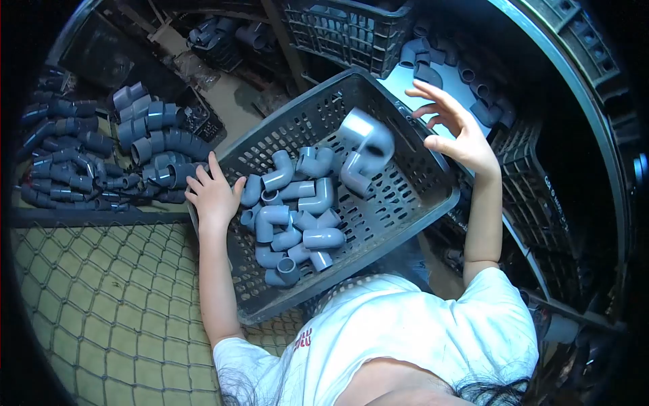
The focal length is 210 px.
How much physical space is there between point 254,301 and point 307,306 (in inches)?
6.34

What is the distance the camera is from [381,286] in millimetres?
391

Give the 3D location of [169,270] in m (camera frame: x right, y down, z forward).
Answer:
(-0.468, 0.185, 0.451)

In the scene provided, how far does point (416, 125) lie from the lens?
30.9 centimetres

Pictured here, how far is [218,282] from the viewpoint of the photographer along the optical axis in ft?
0.96

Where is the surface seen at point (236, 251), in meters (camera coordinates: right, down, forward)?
(-0.215, 0.102, 0.438)

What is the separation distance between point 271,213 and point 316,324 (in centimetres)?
24.4

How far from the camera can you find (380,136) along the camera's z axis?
264 millimetres

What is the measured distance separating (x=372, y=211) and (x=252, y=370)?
40.1 centimetres

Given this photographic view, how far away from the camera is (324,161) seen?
1.542 ft

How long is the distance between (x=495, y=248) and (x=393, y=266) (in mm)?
244

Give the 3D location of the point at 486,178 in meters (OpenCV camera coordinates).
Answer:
(0.217, -0.039, 0.228)

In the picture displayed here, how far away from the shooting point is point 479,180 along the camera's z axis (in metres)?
0.24

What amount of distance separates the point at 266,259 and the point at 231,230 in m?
0.11

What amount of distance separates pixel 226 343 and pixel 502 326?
380 mm

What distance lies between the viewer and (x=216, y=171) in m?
0.36

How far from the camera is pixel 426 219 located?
0.28m

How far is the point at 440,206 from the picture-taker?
284mm
